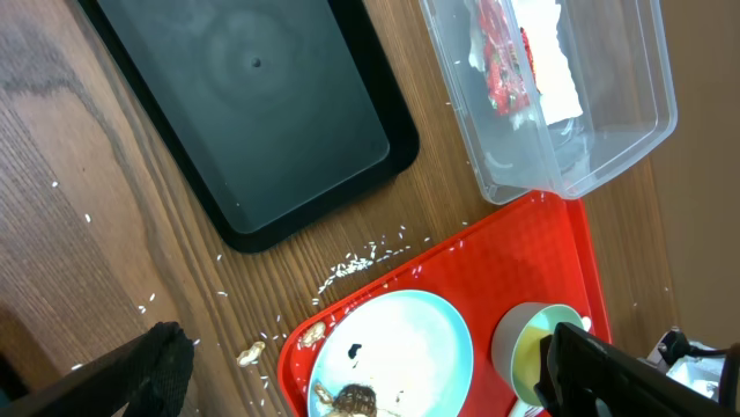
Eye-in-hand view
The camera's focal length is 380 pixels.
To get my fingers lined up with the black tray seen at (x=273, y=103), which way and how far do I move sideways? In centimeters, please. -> Left 8.3cm.
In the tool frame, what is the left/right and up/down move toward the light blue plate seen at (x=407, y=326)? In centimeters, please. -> Right 3.9cm; down 20.6cm.
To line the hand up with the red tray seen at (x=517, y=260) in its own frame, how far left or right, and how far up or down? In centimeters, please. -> Right 17.7cm; down 18.1cm.
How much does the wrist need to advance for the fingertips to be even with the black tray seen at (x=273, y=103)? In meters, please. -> 0.258m.
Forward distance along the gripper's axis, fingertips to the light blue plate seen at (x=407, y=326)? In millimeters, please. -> 224mm.
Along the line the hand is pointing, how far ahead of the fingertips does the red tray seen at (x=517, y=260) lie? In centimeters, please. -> 30.7cm.
